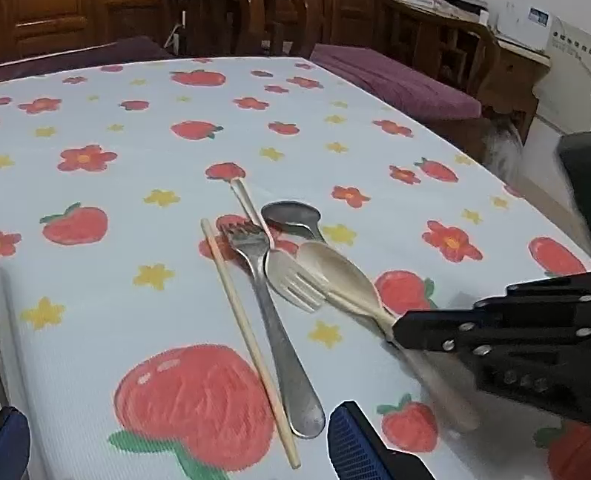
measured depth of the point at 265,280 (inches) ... 11.3
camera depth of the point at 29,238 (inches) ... 11.0
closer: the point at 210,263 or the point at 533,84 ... point at 210,263
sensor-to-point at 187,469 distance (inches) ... 7.1
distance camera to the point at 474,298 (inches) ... 12.9
